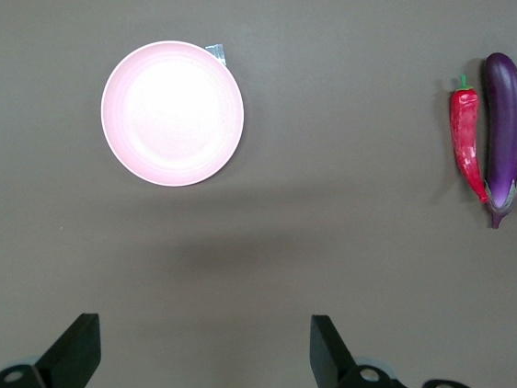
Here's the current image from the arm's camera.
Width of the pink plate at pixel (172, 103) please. About 19.5 cm
